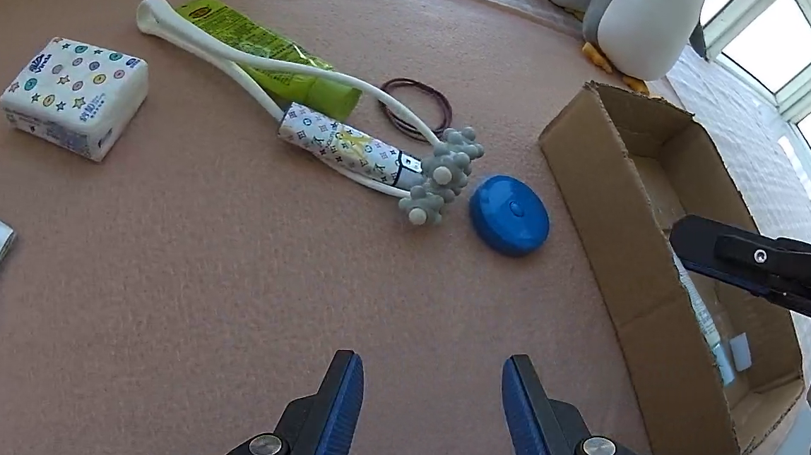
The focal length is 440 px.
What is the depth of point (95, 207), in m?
0.16
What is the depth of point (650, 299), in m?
0.23
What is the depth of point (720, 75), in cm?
79.5
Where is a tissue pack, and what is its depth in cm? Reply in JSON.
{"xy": [74, 94], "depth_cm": 14.4}
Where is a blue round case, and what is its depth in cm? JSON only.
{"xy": [508, 224], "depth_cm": 23.8}
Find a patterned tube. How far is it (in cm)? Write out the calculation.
Pixel: (345, 144)
Edge pixels: (340, 173), (360, 131)
Size in the image = sqrt((360 - 340)^2 + (173 - 131)^2) = 47 px
True size: about 2.5 cm
Depth = focal length * true size / size in the image = 440 * 2.5 / 47 = 23.4 cm
